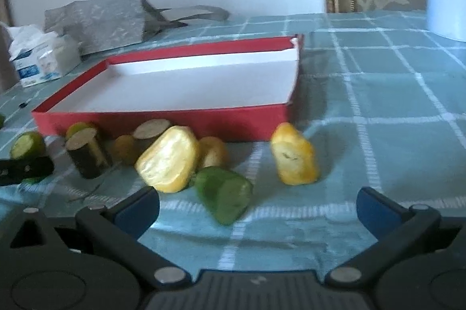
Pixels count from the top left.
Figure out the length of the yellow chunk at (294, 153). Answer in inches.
1.7 inches
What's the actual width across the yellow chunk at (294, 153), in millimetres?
26 millimetres
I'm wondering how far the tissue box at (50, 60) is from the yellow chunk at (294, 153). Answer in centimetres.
56.6 centimetres
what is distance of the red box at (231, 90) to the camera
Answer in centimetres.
34.8 centimetres
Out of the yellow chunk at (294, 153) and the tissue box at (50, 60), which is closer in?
the yellow chunk
